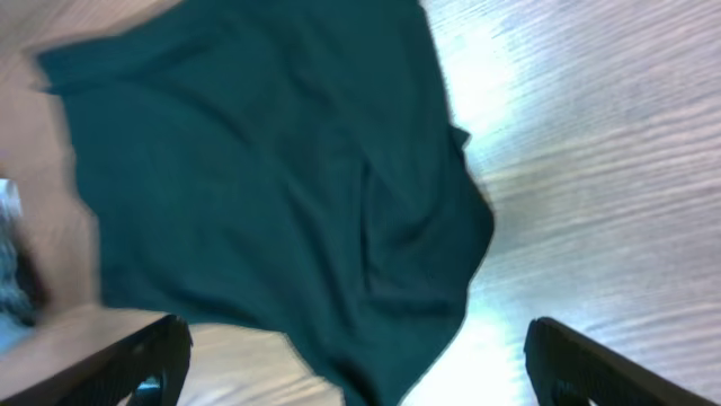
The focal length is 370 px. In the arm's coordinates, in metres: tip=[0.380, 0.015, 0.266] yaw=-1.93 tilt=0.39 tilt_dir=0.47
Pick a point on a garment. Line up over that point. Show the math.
Garment: pixel (276, 187)
Where the gripper would land: (438, 195)
Gap right in the image: about -0.175 m
Gap up in the image: about -0.003 m
Image right, in the arm's axes = (cos(yaw), sin(yaw)) = (cos(-1.93), sin(-1.93)) = (-0.352, -0.936)
Image up, in the arm's axes = (-sin(yaw), cos(yaw)) = (0.936, -0.352)
Move = gap right * image right + gap up * image up = -0.175 * (-0.352, -0.936) + (-0.003) * (0.936, -0.352) = (0.059, 0.165) m
Target = tip + move = (0.380, 0.015) + (0.059, 0.165) = (0.439, 0.180) m
Distance to move = sqrt(0.059^2 + 0.165^2) = 0.175 m
Lined up already (within 0.02 m)? 0.175 >= 0.02, so no
